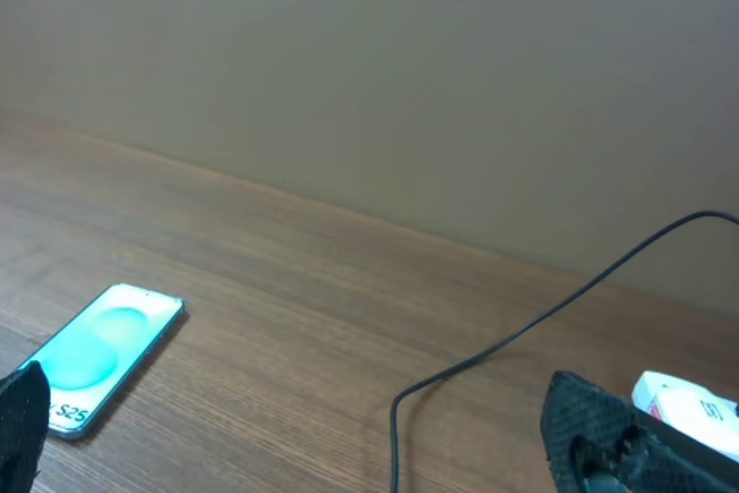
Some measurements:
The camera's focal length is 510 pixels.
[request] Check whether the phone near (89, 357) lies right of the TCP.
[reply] No
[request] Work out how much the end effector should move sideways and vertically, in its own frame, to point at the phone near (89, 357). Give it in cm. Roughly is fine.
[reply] left: 14, then down: 17
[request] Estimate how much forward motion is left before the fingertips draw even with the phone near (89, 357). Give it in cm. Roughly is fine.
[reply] 20
